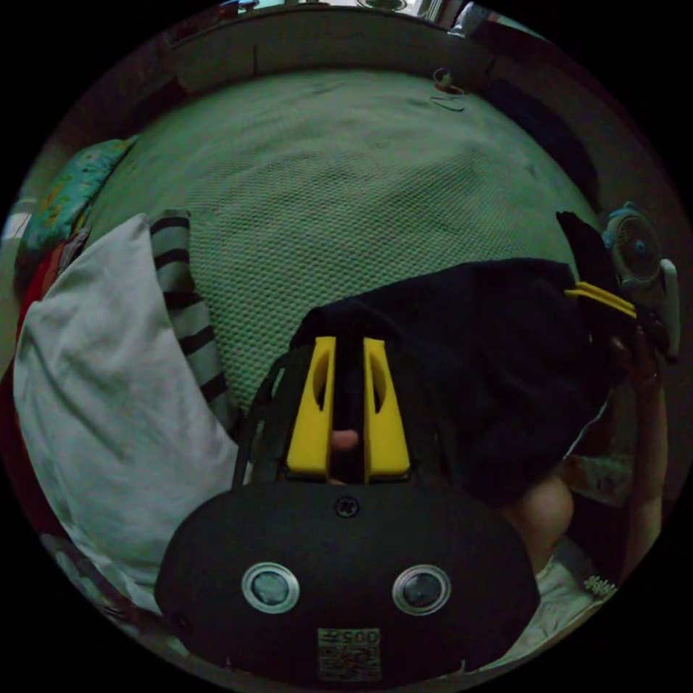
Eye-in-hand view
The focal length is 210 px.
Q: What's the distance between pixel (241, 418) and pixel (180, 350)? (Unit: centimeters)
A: 8.5 cm
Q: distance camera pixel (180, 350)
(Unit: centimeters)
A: 12.4 cm
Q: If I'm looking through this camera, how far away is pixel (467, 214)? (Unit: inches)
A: 9.9 in
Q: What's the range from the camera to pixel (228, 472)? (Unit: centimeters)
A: 12.4 cm
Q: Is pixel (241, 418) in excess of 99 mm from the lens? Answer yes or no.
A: yes
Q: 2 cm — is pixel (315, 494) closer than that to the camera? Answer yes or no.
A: no
